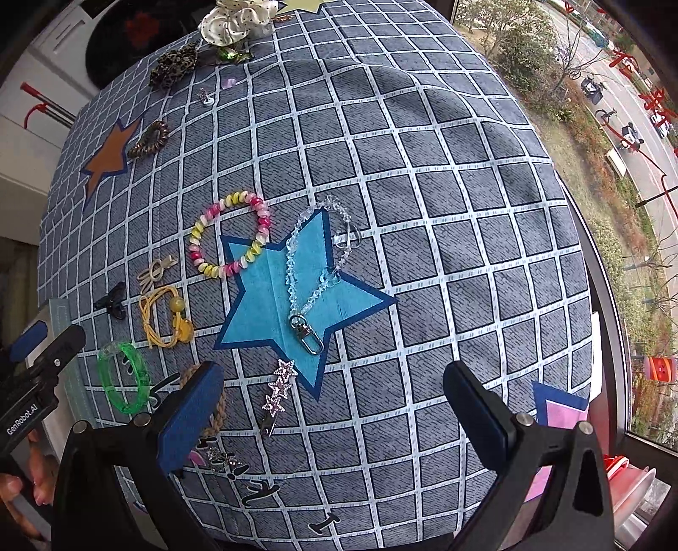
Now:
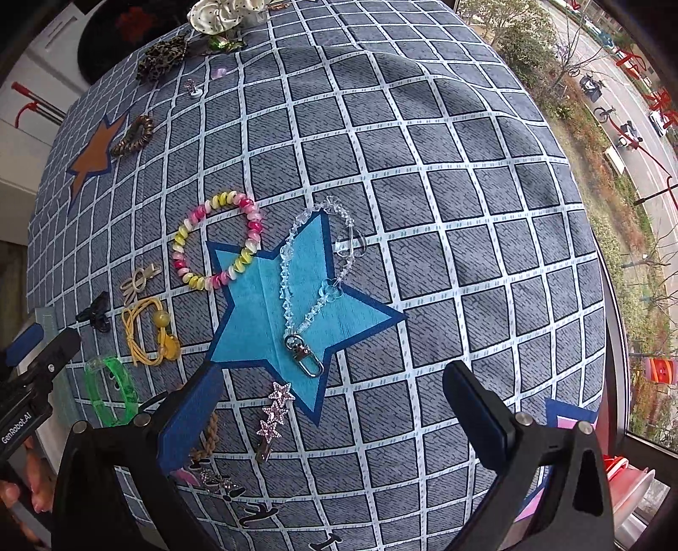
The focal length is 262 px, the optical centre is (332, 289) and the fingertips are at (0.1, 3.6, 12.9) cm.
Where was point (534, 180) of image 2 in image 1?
[517, 179]
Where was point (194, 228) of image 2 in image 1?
[209, 223]
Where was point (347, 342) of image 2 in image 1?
[344, 322]
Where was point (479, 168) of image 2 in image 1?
[464, 170]
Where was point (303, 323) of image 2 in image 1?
[306, 305]
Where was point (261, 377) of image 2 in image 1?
[267, 355]
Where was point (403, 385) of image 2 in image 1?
[395, 362]
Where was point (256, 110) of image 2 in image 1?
[264, 119]
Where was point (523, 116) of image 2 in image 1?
[508, 121]
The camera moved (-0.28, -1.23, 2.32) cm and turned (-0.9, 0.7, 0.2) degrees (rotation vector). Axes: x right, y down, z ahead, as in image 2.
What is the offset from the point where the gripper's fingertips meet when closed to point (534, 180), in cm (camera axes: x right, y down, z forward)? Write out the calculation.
Match in image 1: (517, 179)
Lens distortion: too large to triangulate
Depth ≈ 14.7 cm
Right of the camera ≈ 16.0 cm
Down from the camera ≈ -8.6 cm
Offset = (right, down, depth) - fingertips = (16.0, -8.6, 14.7) - (0.1, 3.6, 12.9) = (15.9, -12.2, 1.8) cm
Is that point where the fingertips would close? no
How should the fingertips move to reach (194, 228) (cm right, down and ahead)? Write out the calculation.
Match in image 1: (209, 223)
Lens distortion: too large to triangulate
Depth ≈ 17.3 cm
Right of the camera ≈ -10.4 cm
Down from the camera ≈ -4.6 cm
Offset = (right, down, depth) - fingertips = (-10.4, -4.6, 17.3) - (0.1, 3.6, 12.9) = (-10.5, -8.2, 4.4) cm
Is that point where the fingertips would close? no
